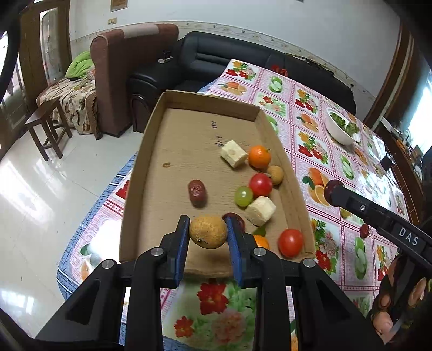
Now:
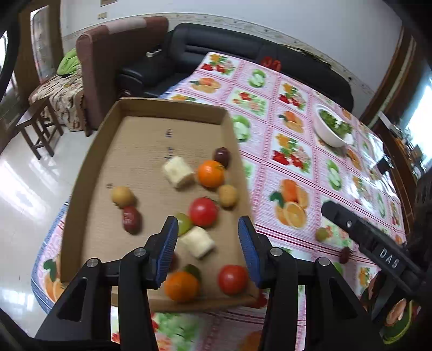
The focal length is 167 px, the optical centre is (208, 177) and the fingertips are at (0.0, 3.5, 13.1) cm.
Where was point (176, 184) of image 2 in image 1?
[234, 162]
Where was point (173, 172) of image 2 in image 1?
[232, 151]
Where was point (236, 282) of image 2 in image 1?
[296, 243]
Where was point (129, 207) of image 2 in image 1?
[195, 181]
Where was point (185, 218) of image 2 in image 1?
[248, 190]
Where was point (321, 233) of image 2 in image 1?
[344, 212]
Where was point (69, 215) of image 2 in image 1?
[131, 188]
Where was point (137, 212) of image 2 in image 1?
[203, 187]
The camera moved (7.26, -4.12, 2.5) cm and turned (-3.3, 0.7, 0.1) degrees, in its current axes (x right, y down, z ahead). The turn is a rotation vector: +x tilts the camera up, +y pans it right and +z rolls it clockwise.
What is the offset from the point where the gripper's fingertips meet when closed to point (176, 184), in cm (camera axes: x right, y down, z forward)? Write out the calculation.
Same point in image 1: (234, 162)
Lens distortion: small
With the camera's turn undone = (234, 162) rotated by (3.3, -0.7, -0.1) degrees = (232, 152)
Disparity in x = 232 - 176 = 56 px
Pixels from centre = 232 - 208 = 24 px
Depth = (focal length · move right - pixels from centre · move ahead) / disparity = (167 · 7.26 - 24 · 2.5) / 56 = (1212.42 - 60) / 56 = 1152.42 / 56 = 20.6 cm
Right of the camera = (x - centre x) · depth / focal length = (176 - 208) · 20.6 / 167 = -3.9 cm
Down from the camera = (y - centre y) · depth / focal length = (184 - 177) · 20.6 / 167 = 0.9 cm
From the fingertips = (right, down, depth) - fingertips = (-3.9, 0.9, 20.6) - (0.0, 3.5, 13.1) = (-3.9, -2.6, 7.5) cm
Is that point where the fingertips would close? no
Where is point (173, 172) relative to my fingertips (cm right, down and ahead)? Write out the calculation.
Same point in image 1: (232, 151)
Lens distortion: small
With the camera's turn undone = (232, 151) rotated by (3.3, -0.7, -0.1) degrees = (230, 141)
Disparity in x = 230 - 173 = 57 px
Pixels from centre = 230 - 208 = 22 px
Depth = (focal length · move right - pixels from centre · move ahead) / disparity = (167 · 7.26 - 22 · 2.5) / 57 = (1212.42 - 55) / 57 = 1157.42 / 57 = 20.3 cm
Right of the camera = (x - centre x) · depth / focal length = (173 - 208) · 20.3 / 167 = -4.3 cm
Down from the camera = (y - centre y) · depth / focal length = (172 - 177) · 20.3 / 167 = -0.6 cm
From the fingertips = (right, down, depth) - fingertips = (-4.3, -0.6, 20.3) - (0.0, 3.5, 13.1) = (-4.3, -4.1, 7.2) cm
Is that point where the fingertips would close? no
